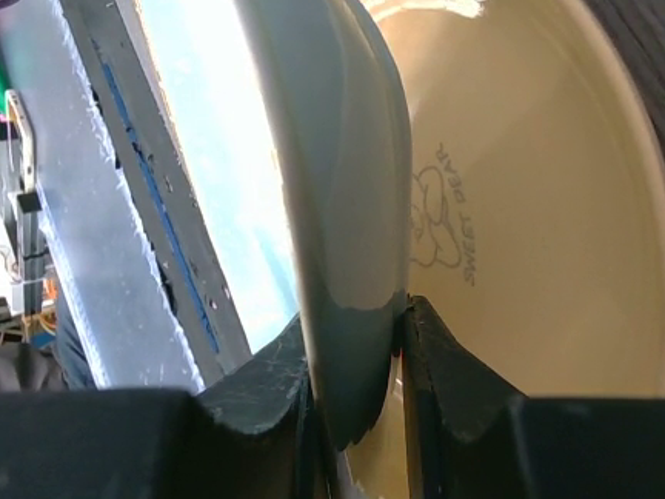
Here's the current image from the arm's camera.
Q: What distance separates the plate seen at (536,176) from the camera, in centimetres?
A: Somewhere near 15.9 cm.
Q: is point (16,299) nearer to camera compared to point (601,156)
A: No
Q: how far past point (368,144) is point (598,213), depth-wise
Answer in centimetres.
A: 4.4 cm behind.
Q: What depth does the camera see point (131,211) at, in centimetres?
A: Looks like 50.3 cm.
